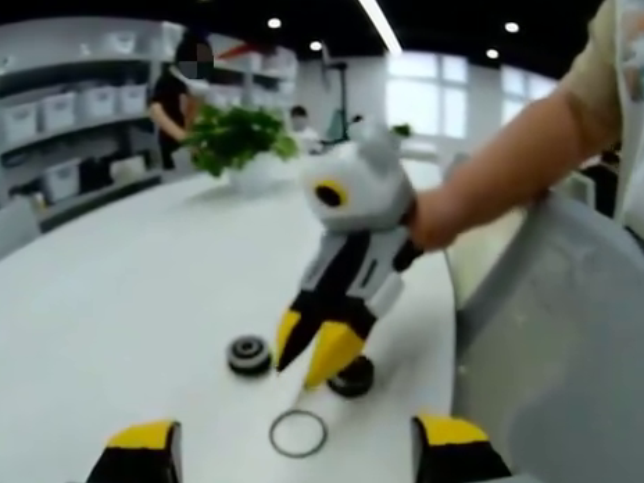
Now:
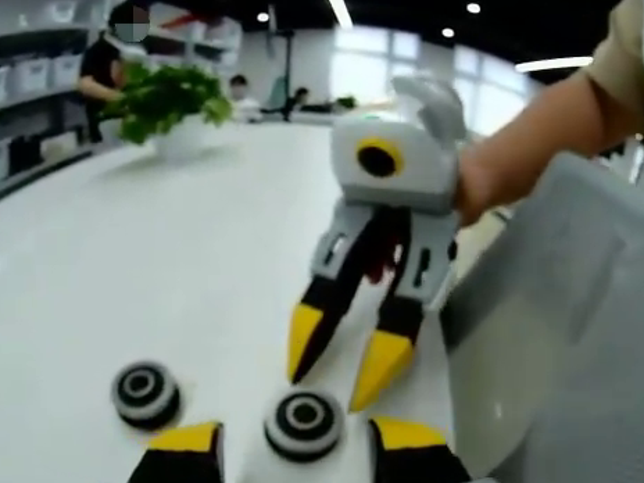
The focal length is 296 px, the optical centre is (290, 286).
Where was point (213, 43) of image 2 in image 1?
[269, 73]
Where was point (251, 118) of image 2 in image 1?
[313, 149]
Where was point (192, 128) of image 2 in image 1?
[263, 164]
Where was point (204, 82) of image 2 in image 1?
[272, 124]
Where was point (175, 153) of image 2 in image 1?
[248, 185]
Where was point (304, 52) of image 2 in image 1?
[358, 80]
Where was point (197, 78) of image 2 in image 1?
[266, 120]
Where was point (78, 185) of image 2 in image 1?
[161, 209]
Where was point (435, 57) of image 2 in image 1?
[483, 79]
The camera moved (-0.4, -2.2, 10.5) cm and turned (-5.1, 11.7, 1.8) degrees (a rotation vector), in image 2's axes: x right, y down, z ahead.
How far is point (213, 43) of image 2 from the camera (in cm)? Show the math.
In image 1: (269, 73)
Lens distortion: too large to triangulate
Depth by eye ≈ 262.9 cm
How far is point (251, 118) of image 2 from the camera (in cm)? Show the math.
In image 1: (313, 149)
Lens distortion: too large to triangulate
Depth by eye ≈ 168.0 cm
